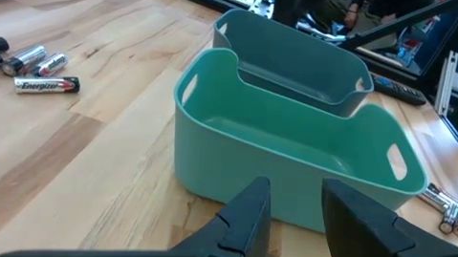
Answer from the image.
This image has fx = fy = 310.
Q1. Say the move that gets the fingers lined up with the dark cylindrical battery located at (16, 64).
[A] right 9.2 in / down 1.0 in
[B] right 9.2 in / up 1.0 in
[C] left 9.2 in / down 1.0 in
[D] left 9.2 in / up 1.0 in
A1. [D] left 9.2 in / up 1.0 in

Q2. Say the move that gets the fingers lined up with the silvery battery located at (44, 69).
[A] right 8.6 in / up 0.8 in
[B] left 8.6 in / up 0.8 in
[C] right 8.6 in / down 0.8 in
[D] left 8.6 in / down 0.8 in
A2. [B] left 8.6 in / up 0.8 in

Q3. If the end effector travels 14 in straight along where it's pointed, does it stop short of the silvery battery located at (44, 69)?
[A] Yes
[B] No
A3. [B] No

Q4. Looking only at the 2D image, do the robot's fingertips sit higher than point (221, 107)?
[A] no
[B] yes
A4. [A] no

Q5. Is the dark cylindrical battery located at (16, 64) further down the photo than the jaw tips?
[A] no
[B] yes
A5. [A] no

